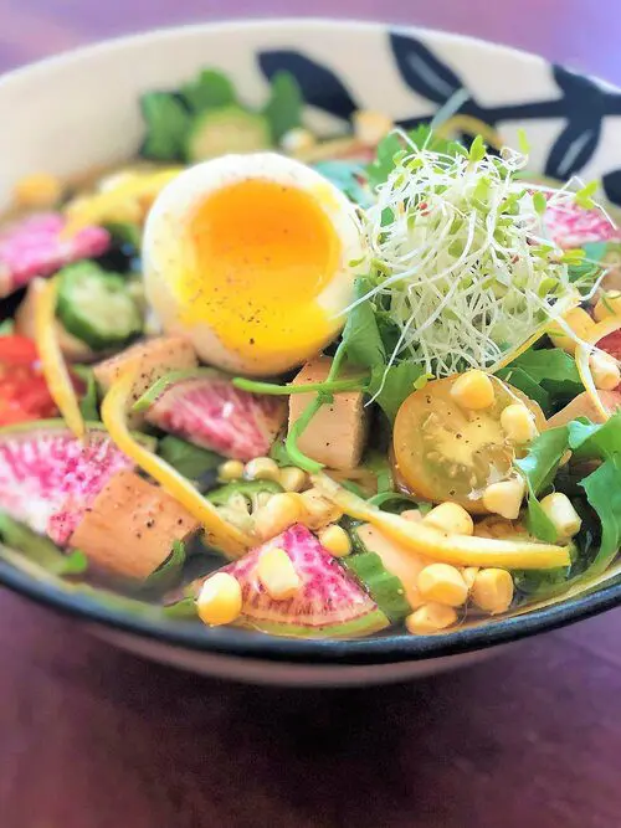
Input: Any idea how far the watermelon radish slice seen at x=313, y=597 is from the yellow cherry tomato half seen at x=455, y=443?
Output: 4.3 cm
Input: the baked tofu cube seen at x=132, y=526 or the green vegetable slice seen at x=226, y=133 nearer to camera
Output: the baked tofu cube
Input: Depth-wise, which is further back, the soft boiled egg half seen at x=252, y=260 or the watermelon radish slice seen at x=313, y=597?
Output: the soft boiled egg half
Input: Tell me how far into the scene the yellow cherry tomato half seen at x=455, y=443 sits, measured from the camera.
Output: 26.1 cm
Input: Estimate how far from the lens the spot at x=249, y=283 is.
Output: 29.3 cm
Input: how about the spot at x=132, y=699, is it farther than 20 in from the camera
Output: no
